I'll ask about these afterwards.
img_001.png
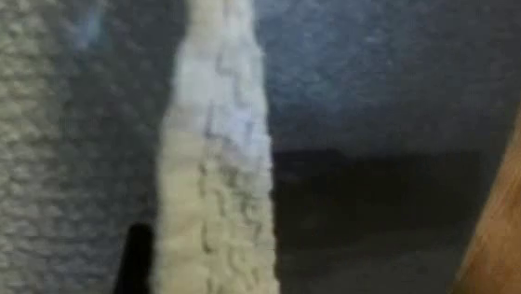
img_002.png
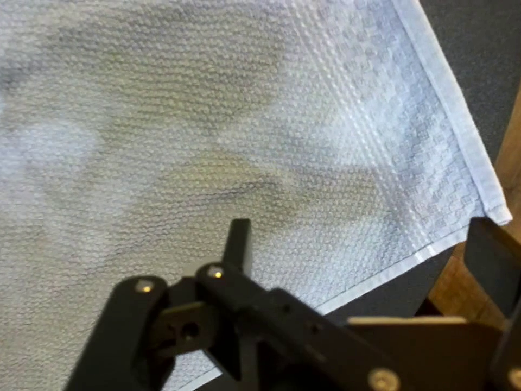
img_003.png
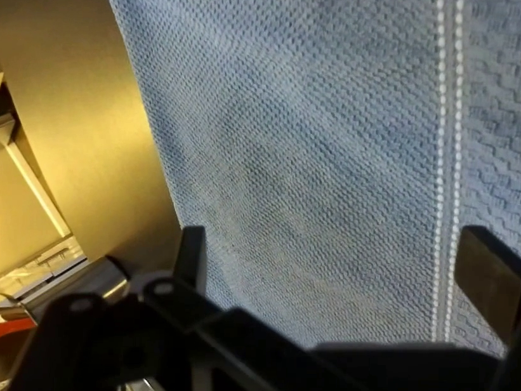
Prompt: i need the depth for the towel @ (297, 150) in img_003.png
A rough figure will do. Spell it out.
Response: Twelve inches.

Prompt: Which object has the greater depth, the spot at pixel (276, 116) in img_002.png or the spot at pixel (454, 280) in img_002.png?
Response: The spot at pixel (454, 280) in img_002.png.

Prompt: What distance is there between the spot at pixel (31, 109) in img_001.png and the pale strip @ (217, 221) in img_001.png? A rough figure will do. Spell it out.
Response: Two inches.

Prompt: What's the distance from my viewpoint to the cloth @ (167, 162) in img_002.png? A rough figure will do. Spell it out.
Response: Ten inches.

